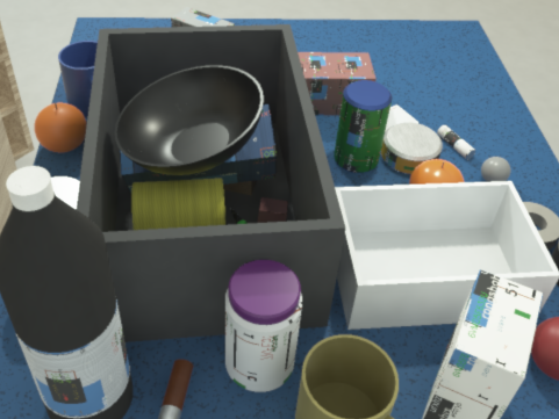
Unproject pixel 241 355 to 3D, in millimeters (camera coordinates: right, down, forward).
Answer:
(-38, 144, 653)

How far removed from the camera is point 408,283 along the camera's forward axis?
0.707 meters

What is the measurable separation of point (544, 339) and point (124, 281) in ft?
1.453

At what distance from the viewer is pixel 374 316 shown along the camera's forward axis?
746 millimetres

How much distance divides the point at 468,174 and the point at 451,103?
0.558ft

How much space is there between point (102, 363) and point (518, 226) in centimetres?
51.1

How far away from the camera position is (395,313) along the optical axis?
2.450 ft

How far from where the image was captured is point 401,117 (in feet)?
3.399

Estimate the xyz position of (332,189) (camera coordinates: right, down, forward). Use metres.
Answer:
(0.055, -0.020, 0.673)

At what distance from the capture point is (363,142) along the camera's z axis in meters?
0.894

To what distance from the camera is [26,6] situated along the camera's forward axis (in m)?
2.418

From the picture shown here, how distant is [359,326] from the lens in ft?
2.487

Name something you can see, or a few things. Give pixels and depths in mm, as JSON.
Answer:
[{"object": "battery", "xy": [174, 396], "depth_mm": 668}, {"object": "mug", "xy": [178, 203], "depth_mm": 742}]

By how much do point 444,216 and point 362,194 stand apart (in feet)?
0.410

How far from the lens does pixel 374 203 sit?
821mm
